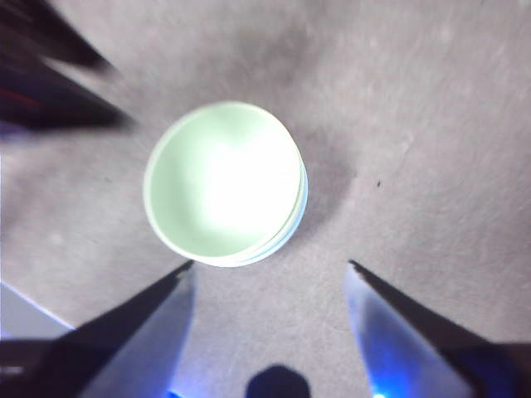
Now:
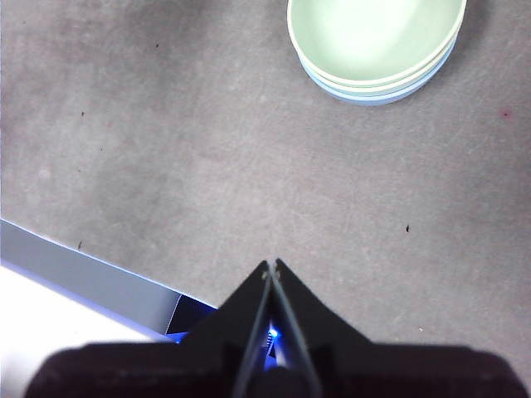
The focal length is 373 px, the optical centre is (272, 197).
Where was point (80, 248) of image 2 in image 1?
hidden
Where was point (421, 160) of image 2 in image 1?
[471, 288]
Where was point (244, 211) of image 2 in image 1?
[269, 314]
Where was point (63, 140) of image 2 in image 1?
[83, 205]
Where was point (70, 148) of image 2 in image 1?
[89, 215]
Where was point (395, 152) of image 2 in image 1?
[443, 274]
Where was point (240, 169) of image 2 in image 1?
[269, 266]
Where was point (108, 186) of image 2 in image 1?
[123, 263]
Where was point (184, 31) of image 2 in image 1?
hidden
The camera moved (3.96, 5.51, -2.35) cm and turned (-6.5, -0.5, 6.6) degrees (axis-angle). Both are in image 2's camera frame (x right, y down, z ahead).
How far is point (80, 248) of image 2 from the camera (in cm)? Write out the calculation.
In image 1: hidden, so can't triangulate
Depth by eye: about 42.3 cm
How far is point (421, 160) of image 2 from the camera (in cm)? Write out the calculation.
In image 1: (471, 288)
Lens distortion: small
With the camera's turn undone = (471, 288) rotated by (6.5, 0.5, -6.6) degrees = (478, 221)
Disparity in y = 221 - 160 = 61 px
Pixels from centre = 221 - 197 = 24 px
Depth = (focal length * move down - pixels from centre * move ahead) / disparity = (373 * 5.51 - 24 * (-2.35)) / 61 = (2055.23 - (-56.4)) / 61 = 2111.63 / 61 = 34.6 cm
